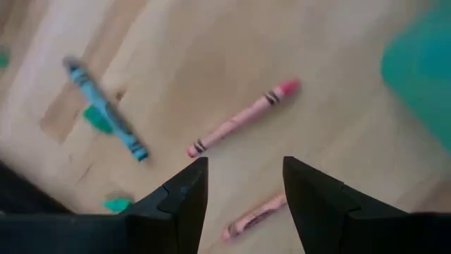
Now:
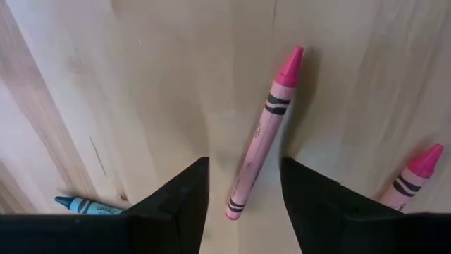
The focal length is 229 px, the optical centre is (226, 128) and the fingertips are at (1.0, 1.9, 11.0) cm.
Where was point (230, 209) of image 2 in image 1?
[194, 147]
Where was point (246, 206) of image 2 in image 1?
[209, 151]
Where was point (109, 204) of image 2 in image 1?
[102, 92]
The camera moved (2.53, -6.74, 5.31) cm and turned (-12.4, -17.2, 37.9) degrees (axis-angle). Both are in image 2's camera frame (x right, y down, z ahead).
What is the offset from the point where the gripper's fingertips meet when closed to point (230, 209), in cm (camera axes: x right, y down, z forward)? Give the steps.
In image 1: (194, 147)
Lens distortion: small
Corrected for the turn = (194, 147) rotated by (12.4, 17.2, -37.9) degrees = (261, 94)
Shift in y = 94 - 209 = -115 px
Pixels from centre = 94 - 128 = -34 px
Depth = (focal length × move down - pixels from centre × move ahead) / shift = (229 × (-6.74) - (-34) × 5.31) / (-115) = (-1543.46 - (-180.54)) / (-115) = -1362.92 / (-115) = 11.9 cm
Right of the camera = (x - centre x) × depth / focal length = (230 - 226) × 11.9 / 229 = 0.2 cm
Down from the camera = (y - centre y) × depth / focal length = (209 - 128) × 11.9 / 229 = 4.2 cm
Offset = (right, down, depth) - fingertips = (0.2, 4.2, 11.9) - (1.0, 1.9, 11.0) = (-0.8, 2.3, 0.9) cm
Between the fingers? no
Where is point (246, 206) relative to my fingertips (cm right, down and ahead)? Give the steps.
In image 1: (209, 151)
Lens distortion: small
Corrected for the turn = (209, 151) rotated by (12.4, 17.2, -37.9) degrees = (276, 88)
Shift in y = 88 - 206 = -118 px
Pixels from centre = 88 - 128 = -40 px
Depth = (focal length × move down - pixels from centre × move ahead) / shift = (229 × (-6.74) - (-40) × 5.31) / (-118) = (-1543.46 - (-212.4)) / (-118) = -1331.06 / (-118) = 11.3 cm
Right of the camera = (x - centre x) × depth / focal length = (246 - 226) × 11.3 / 229 = 1.0 cm
Down from the camera = (y - centre y) × depth / focal length = (206 - 128) × 11.3 / 229 = 3.8 cm
Offset = (right, down, depth) - fingertips = (1.0, 3.8, 11.3) - (1.0, 1.9, 11.0) = (0.0, 1.9, 0.3) cm
Between the fingers? no
